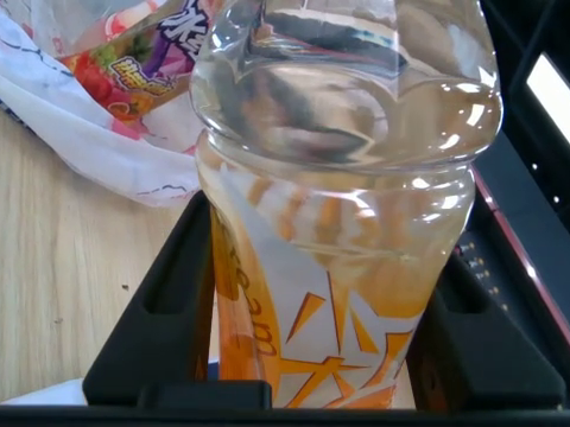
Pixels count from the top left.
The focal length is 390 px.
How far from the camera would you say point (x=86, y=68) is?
0.238 m

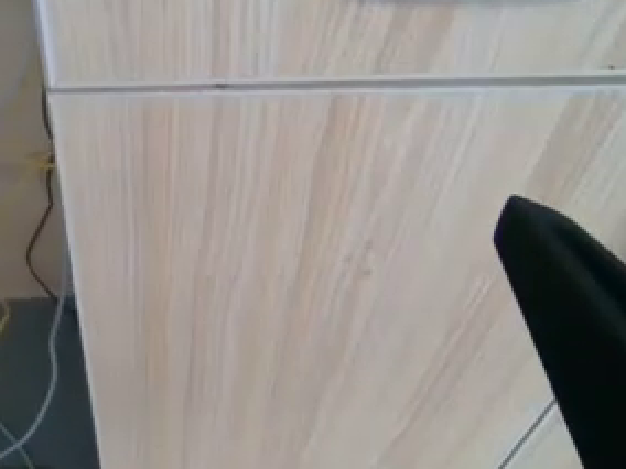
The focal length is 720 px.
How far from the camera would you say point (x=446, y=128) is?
0.456 m

